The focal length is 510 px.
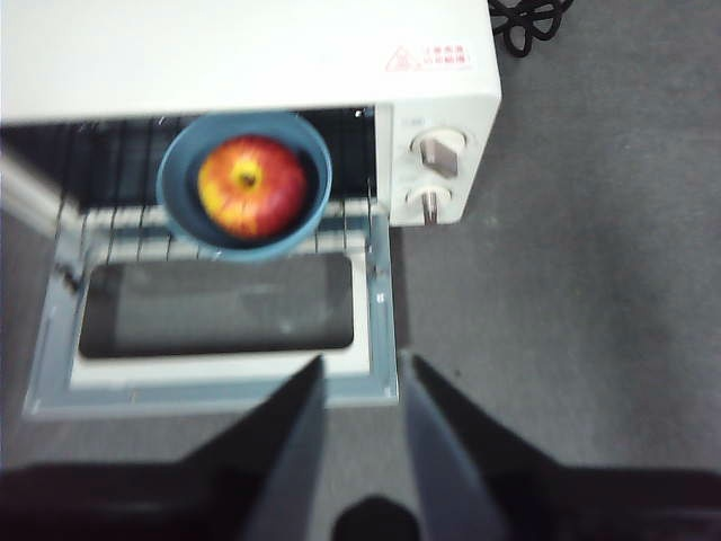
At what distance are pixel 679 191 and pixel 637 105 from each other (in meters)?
0.10

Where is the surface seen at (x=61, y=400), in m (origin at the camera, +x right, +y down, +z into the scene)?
(-0.237, 0.102, 0.393)

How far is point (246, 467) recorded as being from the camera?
72 mm

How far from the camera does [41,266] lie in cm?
47.3

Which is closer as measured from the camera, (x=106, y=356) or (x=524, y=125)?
(x=106, y=356)

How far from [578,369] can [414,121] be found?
0.882 ft

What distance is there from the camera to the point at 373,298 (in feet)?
1.42

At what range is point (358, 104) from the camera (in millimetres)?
288

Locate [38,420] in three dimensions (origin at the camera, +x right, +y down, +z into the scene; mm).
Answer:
(-278, 128, 428)

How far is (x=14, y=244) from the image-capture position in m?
0.48

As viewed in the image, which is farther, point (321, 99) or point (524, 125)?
point (524, 125)

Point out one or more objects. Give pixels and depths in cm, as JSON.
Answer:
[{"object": "apple", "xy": [254, 186], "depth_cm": 34.5}]

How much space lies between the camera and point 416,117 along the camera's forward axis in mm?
303

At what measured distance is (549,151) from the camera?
1.687 feet

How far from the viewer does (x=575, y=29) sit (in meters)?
0.57

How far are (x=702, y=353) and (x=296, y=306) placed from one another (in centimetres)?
35.9

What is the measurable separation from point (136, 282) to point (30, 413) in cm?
13.3

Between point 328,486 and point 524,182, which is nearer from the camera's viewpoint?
point 328,486
